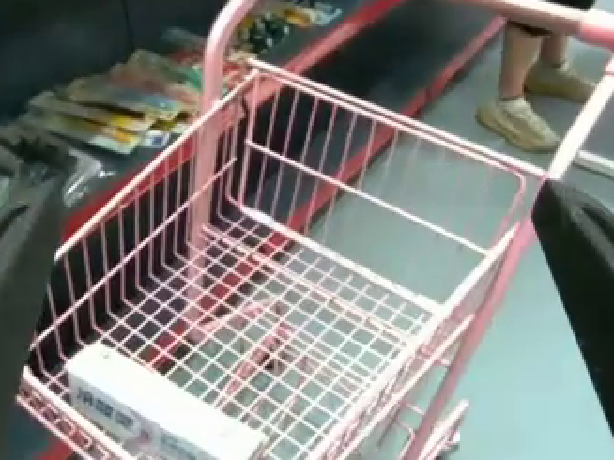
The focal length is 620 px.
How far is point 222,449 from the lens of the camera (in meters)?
0.540

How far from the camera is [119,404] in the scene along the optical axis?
21.92 inches

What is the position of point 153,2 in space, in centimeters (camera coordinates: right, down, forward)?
(-33.0, -47.7, 125.9)

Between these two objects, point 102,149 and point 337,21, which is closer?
point 102,149

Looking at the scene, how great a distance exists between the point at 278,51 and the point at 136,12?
0.305m

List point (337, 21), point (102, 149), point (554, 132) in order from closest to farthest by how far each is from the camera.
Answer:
1. point (102, 149)
2. point (337, 21)
3. point (554, 132)

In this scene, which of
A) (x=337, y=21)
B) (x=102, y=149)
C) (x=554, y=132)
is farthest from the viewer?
(x=554, y=132)

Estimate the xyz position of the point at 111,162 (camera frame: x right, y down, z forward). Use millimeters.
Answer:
(-335, -114, 1009)

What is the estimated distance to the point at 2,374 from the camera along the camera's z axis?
9.2 centimetres

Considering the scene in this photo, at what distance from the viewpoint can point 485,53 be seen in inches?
89.61

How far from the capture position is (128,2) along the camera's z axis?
1.203 m

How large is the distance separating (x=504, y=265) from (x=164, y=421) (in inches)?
13.90

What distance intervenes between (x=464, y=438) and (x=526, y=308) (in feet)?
1.311

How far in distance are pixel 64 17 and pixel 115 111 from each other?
199 millimetres

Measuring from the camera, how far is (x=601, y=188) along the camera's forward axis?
175.3 cm

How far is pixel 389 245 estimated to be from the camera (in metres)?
1.625

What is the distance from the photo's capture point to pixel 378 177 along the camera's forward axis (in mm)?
1764

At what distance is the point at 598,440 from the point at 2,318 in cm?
143.0

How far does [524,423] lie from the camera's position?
1.322m

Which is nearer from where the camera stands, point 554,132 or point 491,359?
point 491,359

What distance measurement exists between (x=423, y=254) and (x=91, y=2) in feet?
3.249

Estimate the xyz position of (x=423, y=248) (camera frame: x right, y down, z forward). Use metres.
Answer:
(0.288, 0.049, 1.634)
